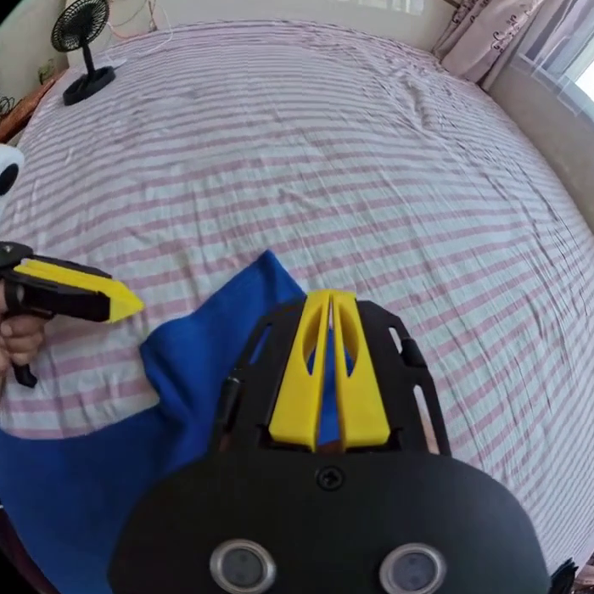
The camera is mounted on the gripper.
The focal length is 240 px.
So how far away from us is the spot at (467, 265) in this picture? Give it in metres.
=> 0.417
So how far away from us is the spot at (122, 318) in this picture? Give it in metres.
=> 0.304
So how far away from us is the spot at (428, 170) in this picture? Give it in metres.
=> 0.517
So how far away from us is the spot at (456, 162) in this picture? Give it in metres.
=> 0.564
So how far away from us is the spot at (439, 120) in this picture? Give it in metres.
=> 0.668
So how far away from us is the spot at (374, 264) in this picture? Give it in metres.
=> 0.390
